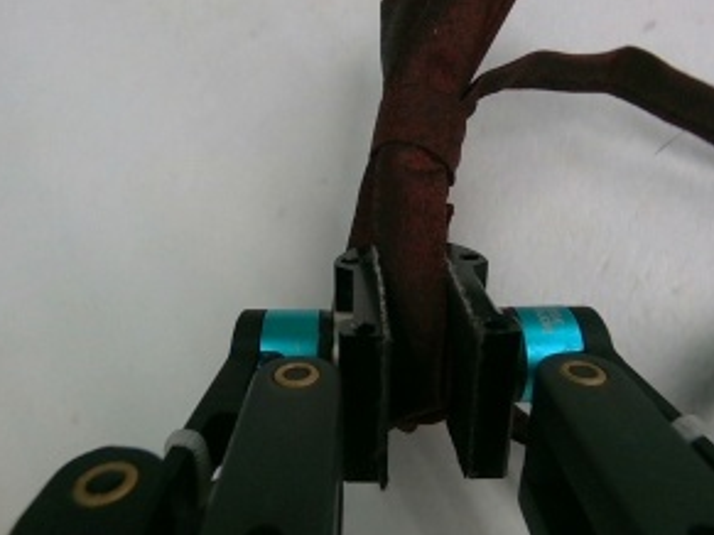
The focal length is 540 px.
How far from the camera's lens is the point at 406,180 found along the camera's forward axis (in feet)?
0.305

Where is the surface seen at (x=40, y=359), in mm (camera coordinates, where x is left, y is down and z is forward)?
(80, 23, 133)

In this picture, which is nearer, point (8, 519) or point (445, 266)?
point (445, 266)

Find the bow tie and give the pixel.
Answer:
[420,160]

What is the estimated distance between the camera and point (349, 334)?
76 millimetres

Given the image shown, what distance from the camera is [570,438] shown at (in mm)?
61

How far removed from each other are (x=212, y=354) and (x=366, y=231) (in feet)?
0.169

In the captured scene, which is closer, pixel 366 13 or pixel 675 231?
pixel 675 231

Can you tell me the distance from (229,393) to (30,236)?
4.10 inches

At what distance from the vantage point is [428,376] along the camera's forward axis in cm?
9.0

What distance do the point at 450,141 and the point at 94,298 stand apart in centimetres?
10.0

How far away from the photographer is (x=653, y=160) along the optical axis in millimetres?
145

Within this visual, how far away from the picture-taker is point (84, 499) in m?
0.052

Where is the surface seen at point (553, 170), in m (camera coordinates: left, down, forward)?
(-0.053, -0.026, 0.145)

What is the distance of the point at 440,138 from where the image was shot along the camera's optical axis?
0.094 meters

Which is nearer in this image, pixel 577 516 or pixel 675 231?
pixel 577 516

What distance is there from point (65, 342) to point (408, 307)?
3.71 inches

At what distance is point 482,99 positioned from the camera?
15.4cm
